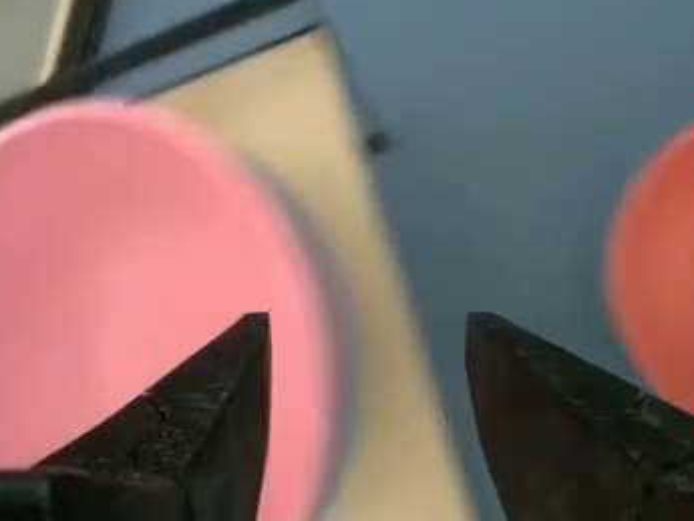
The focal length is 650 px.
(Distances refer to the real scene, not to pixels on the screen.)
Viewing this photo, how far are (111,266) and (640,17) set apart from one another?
0.342m

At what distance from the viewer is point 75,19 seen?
46.4cm

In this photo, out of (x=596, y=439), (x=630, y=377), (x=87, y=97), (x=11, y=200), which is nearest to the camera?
(x=596, y=439)

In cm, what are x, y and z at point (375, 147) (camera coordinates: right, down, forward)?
(1.7, -7.3, 42.0)

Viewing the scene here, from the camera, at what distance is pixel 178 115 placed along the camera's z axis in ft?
0.888

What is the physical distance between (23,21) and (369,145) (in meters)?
1.548

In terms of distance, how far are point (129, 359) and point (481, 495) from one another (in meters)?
0.233

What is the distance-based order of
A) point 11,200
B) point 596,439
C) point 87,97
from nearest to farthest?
1. point 596,439
2. point 11,200
3. point 87,97

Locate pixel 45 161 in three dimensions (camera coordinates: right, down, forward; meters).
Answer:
(-0.092, -0.030, 0.192)

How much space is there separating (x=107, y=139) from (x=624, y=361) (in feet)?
0.998

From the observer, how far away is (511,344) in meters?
0.092

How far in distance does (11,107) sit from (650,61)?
34.8 cm

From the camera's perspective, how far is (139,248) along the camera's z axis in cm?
22.7

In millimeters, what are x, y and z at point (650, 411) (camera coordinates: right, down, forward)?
(33, 16, 73)

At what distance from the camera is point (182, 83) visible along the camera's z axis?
264mm

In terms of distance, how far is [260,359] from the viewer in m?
0.089

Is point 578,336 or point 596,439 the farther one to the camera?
point 578,336

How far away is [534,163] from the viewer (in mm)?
397

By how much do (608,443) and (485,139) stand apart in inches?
14.04

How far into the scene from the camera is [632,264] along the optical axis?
318 millimetres

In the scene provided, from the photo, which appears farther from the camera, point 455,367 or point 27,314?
point 455,367

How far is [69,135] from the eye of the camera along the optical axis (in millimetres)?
185

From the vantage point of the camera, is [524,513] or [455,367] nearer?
[524,513]
